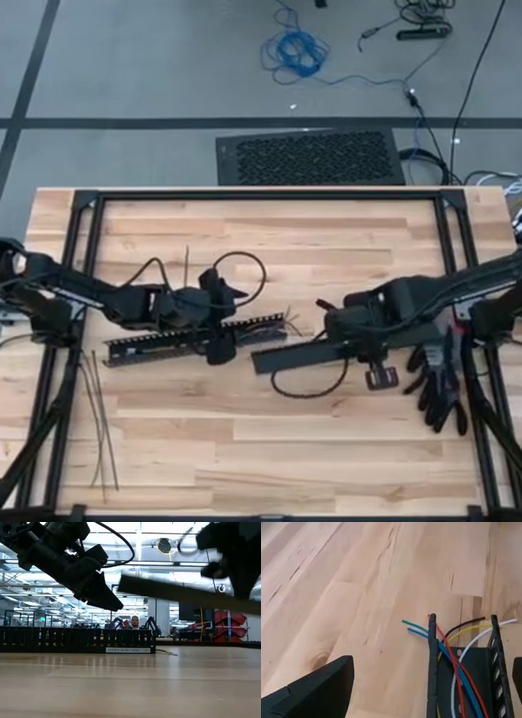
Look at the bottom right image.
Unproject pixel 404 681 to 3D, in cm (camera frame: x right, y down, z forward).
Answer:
(1.2, 5.3, 20.9)

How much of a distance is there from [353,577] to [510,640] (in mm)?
192

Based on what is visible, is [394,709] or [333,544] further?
[333,544]

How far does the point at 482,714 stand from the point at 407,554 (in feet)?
0.702

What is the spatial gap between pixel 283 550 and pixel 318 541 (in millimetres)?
49

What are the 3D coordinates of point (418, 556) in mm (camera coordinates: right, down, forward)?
(35, -81, 312)

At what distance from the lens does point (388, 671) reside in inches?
8.58

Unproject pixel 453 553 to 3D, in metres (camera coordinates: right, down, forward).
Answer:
(0.078, -0.084, 0.306)

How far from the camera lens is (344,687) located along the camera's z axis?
95mm

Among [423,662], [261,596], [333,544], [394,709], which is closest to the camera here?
[394,709]

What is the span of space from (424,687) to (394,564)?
165mm

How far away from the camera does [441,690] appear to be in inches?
7.81

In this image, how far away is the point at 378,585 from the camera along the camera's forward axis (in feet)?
0.948

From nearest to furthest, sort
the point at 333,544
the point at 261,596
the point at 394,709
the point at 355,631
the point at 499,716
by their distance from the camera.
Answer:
the point at 499,716, the point at 394,709, the point at 355,631, the point at 261,596, the point at 333,544

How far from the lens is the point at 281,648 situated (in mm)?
254

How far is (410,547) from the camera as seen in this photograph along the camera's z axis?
0.326 m

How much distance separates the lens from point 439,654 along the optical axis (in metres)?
0.216

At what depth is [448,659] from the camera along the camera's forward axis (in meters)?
0.214

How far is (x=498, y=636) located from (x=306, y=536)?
0.312 m

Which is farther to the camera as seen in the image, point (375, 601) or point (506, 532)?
point (506, 532)

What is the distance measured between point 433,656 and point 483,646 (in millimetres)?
50

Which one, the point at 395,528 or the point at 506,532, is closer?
the point at 506,532

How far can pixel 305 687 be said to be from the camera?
0.075 metres
